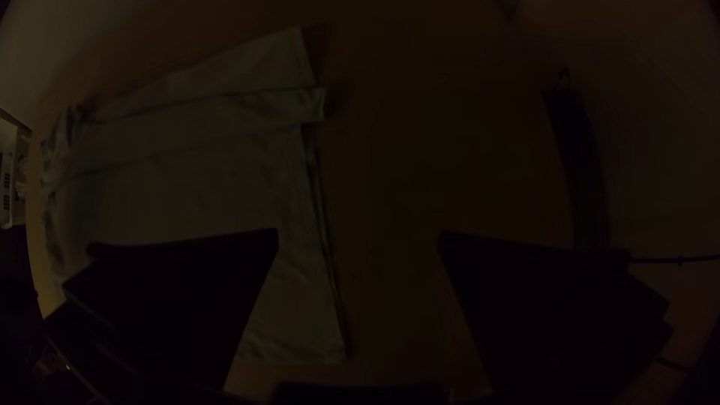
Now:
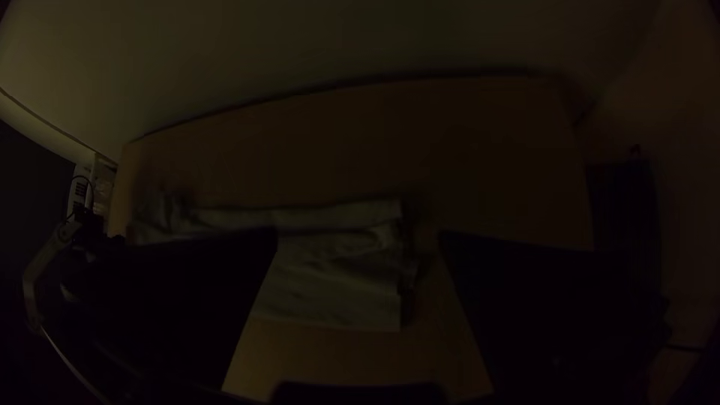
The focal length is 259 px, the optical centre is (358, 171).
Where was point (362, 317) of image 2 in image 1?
[265, 173]
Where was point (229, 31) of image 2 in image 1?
out of view
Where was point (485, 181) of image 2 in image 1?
[398, 18]
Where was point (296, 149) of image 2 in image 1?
[199, 21]
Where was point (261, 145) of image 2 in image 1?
[165, 29]
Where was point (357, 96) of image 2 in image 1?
out of view
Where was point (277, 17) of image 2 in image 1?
out of view
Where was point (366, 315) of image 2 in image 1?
[270, 169]
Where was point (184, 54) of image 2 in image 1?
out of view
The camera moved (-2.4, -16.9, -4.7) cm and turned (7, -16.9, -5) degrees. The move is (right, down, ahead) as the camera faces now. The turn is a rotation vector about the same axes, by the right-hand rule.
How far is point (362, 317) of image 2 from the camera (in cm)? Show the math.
Same point in image 1: (265, 173)
Lens distortion: too large to triangulate
Estimated depth ≈ 30.9 cm
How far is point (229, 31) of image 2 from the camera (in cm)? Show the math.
Same point in image 1: out of view, so can't triangulate
Estimated depth ≈ 32.5 cm
